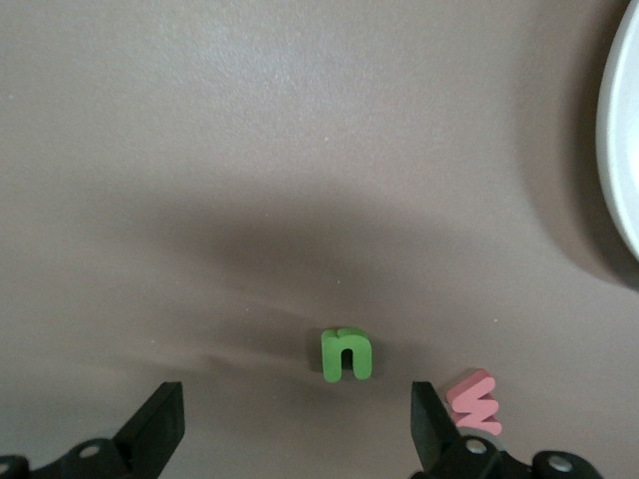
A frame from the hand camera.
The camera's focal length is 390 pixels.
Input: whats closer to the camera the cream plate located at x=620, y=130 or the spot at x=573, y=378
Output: cream plate located at x=620, y=130
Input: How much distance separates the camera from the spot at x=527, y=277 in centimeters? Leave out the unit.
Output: 18.8
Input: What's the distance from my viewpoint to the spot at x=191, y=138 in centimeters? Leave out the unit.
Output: 15.8
